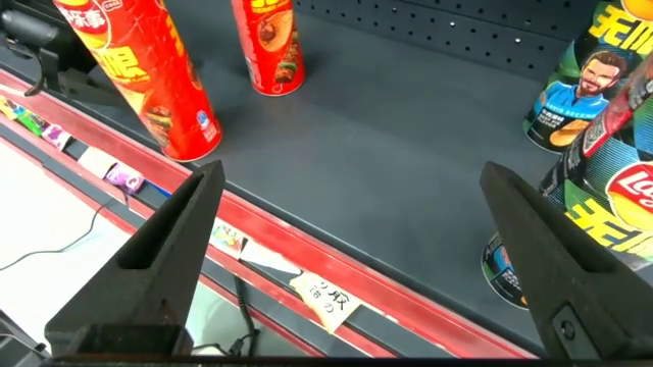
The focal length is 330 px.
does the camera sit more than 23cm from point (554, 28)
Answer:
Yes
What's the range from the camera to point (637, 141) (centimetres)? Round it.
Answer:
12cm
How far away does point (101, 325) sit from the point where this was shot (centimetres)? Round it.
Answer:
6cm
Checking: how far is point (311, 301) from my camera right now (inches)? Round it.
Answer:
25in
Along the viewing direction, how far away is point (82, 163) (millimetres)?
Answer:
900mm
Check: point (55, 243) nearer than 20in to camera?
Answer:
No
